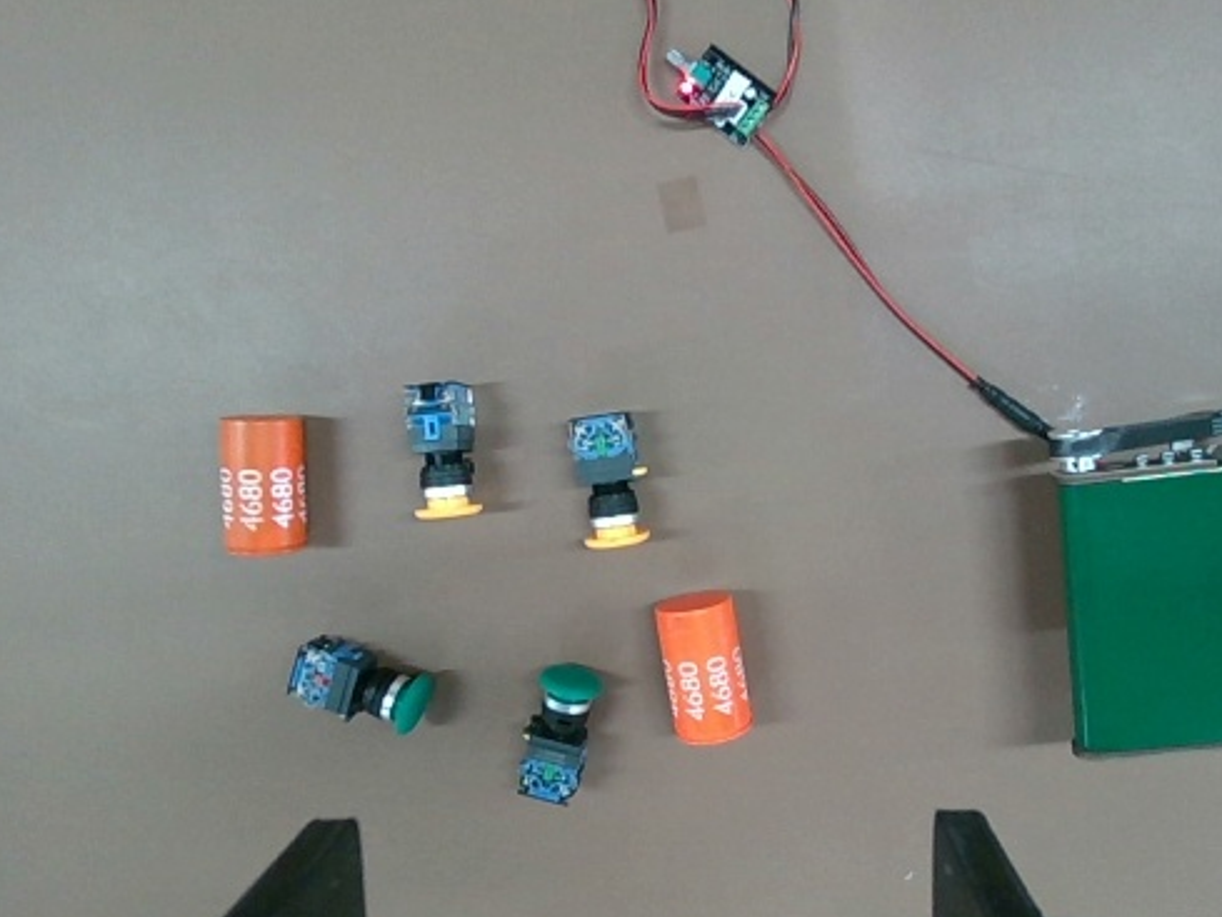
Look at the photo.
- the orange cylinder @ (713,663) to the green-capped button @ (561,733) straight line: 10.7 cm
- true length of the orange cylinder: 8.7 cm
- the orange cylinder width, estimated: 4.5 cm
